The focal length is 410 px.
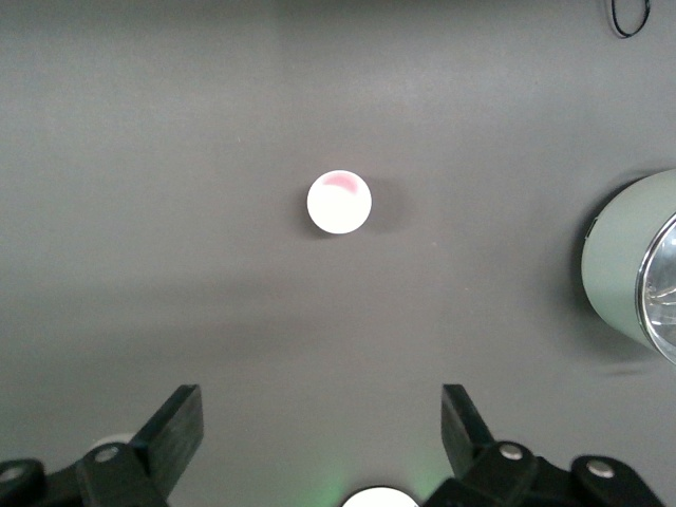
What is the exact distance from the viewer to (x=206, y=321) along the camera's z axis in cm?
61.0

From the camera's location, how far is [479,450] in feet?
0.37

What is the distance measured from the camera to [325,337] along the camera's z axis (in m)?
0.62

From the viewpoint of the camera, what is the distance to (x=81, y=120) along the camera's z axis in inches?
21.17

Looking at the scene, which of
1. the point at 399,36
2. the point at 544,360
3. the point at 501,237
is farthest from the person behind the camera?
the point at 544,360

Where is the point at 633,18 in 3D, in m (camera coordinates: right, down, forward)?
(0.374, -0.303, 0.520)

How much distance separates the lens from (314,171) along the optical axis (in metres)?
0.56

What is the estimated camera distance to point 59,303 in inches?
23.57

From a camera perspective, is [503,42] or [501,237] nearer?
[503,42]

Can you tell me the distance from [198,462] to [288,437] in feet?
0.52

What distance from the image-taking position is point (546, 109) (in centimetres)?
54.6

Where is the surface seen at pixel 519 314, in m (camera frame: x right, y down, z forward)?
(0.270, 0.090, 0.616)

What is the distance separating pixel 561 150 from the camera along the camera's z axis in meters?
0.56

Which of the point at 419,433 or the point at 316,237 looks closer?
the point at 316,237

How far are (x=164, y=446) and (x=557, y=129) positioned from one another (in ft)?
1.96

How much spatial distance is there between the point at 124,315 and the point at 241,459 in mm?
302

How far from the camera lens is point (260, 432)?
65.7 centimetres

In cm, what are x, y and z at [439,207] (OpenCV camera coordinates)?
(13.9, -6.7, 57.6)

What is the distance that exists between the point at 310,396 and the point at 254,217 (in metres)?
0.29

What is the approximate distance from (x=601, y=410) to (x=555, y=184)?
1.261 ft

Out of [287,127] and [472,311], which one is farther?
[472,311]

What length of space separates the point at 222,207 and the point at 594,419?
2.224ft

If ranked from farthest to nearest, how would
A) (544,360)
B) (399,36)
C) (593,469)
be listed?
(544,360) > (399,36) > (593,469)
